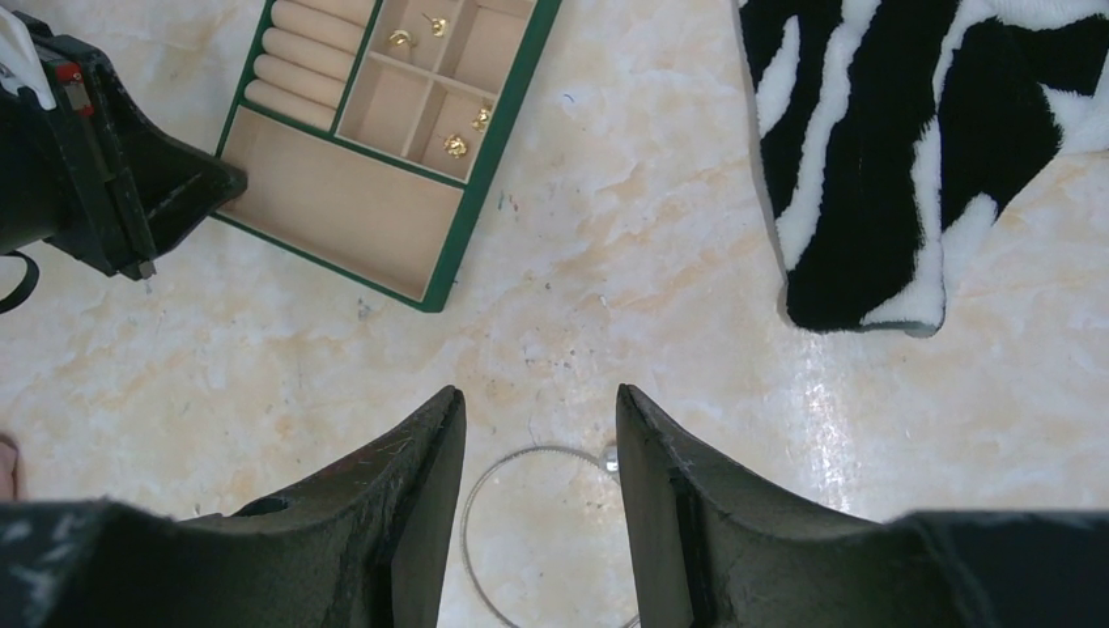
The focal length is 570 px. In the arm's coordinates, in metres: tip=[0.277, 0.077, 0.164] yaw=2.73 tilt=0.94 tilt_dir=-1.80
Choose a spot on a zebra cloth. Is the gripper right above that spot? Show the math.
Zebra cloth: at (926, 97)
Spot straight below the gripper: (612, 370)
Error right in the image ≈ 0.133 m
Error up in the image ≈ 0.114 m
Image right, in the arm's axes = (cos(yaw), sin(yaw)) = (cos(2.73), sin(2.73)) = (-0.916, 0.400)
Image up, in the arm's axes = (-sin(yaw), cos(yaw)) = (-0.400, -0.916)
Move = error right * image right + error up * image up = 0.133 * (-0.916, 0.400) + 0.114 * (-0.400, -0.916) = (-0.167, -0.051) m
Goal = tip + move = (0.277, 0.077) + (-0.167, -0.051) = (0.110, 0.026) m
Distance to move = sqrt((-0.167)^2 + (-0.051)^2) = 0.175 m
Lined up (within 0.02 m)? 0.175 >= 0.02, so no
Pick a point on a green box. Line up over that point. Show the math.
Green box: at (352, 105)
Spot straight below the gripper: (612, 370)
Error right in the image ≈ -0.142 m
Error up in the image ≈ 0.146 m
Image right, in the arm's axes = (cos(yaw), sin(yaw)) = (cos(2.73), sin(2.73)) = (-0.916, 0.400)
Image up, in the arm's axes = (-sin(yaw), cos(yaw)) = (-0.400, -0.916)
Move = error right * image right + error up * image up = -0.142 * (-0.916, 0.400) + 0.146 * (-0.400, -0.916) = (0.072, -0.191) m
Goal = tip + move = (0.277, 0.077) + (0.072, -0.191) = (0.349, -0.114) m
Distance to move = sqrt(0.072^2 + (-0.191)^2) = 0.204 m
Lined up before moving (within 0.02 m)? 0.204 >= 0.02, so no
